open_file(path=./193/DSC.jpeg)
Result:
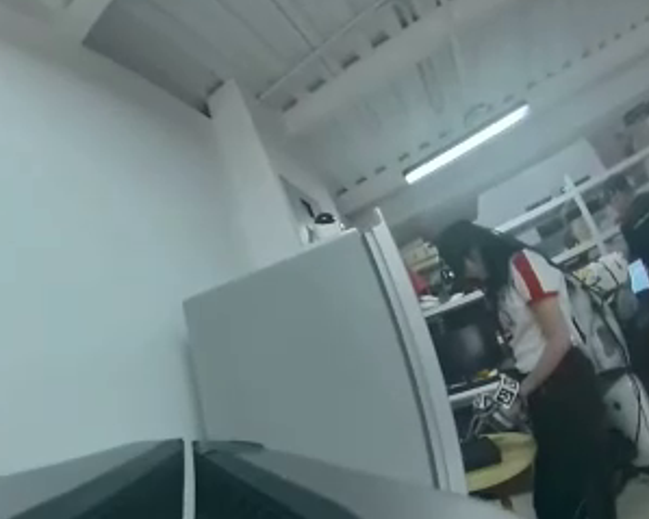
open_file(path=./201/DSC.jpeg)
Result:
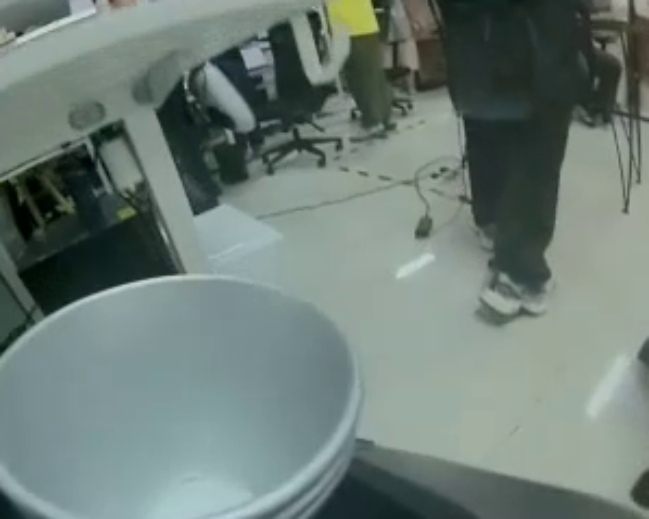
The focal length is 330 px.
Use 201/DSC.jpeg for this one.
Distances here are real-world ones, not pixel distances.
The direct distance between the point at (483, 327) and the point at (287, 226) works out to 0.97 metres.
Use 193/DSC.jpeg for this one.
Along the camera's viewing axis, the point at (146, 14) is 1.25 metres out.
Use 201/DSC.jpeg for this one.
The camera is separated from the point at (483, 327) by 0.94 metres.
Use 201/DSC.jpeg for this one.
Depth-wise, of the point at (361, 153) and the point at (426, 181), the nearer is the point at (426, 181).
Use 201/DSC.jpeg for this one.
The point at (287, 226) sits 1.61 metres from the camera.
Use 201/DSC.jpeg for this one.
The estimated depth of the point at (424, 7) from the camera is 4.22 metres.
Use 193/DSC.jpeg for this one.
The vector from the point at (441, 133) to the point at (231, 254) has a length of 2.79 metres.
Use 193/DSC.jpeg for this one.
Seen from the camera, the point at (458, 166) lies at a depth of 3.64 metres.
